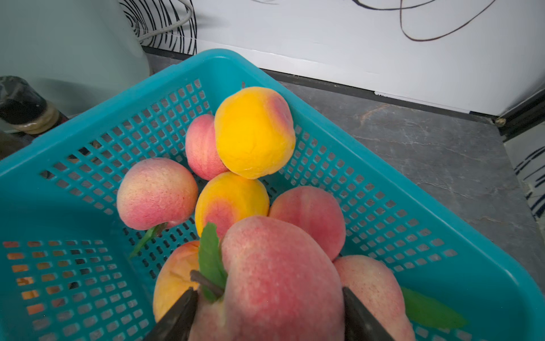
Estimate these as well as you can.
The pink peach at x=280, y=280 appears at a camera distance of seven centimetres.
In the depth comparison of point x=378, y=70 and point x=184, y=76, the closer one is point x=184, y=76.
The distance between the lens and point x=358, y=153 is seventeen centimetres.
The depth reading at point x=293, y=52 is thirty-seven centimetres.
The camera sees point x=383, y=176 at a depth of sixteen centimetres.
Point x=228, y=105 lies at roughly sixteen centimetres from the camera.
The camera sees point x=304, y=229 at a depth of seventeen centimetres.
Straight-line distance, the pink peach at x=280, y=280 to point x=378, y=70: forty-two centimetres.
